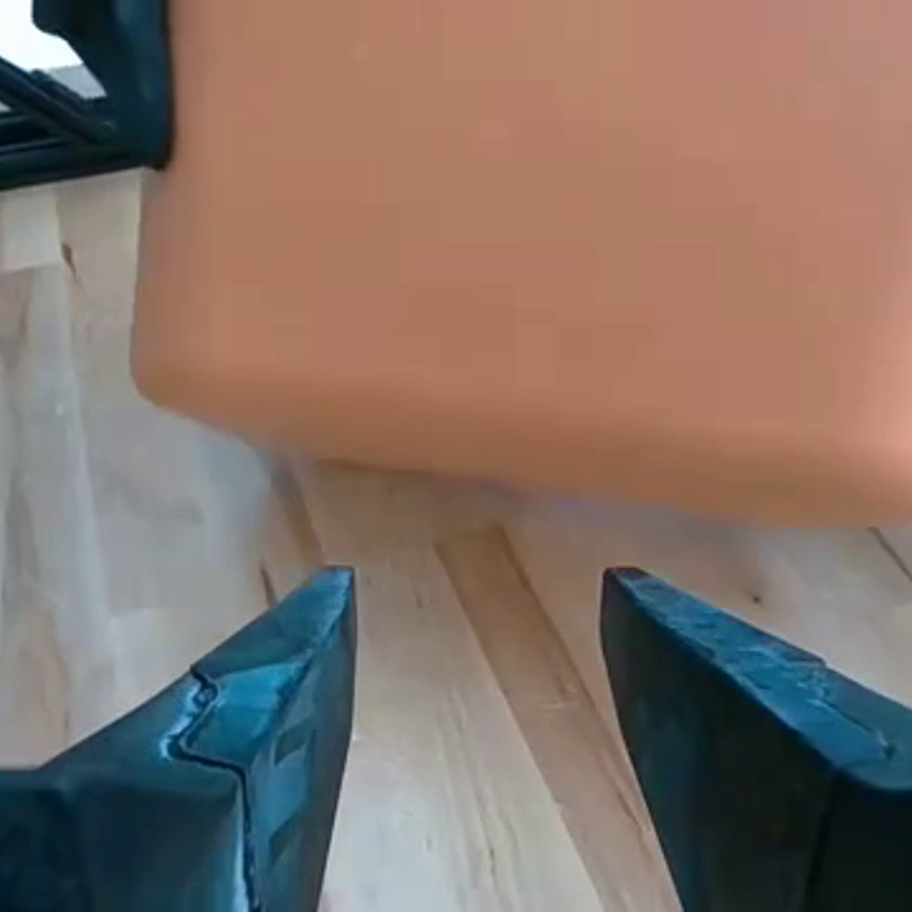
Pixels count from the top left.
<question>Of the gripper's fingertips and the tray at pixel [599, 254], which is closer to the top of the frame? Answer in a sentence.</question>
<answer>The tray at pixel [599, 254] is closer to the top edge than the gripper's fingertips.</answer>
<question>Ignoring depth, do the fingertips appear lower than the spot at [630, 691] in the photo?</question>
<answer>No.</answer>
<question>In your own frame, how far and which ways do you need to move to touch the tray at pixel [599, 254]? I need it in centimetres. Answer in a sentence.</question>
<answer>The fingertips will meet the tray at pixel [599, 254] after a gripper-frame move of 3.7 cm right, 3.2 cm up and 10.9 cm forward.</answer>
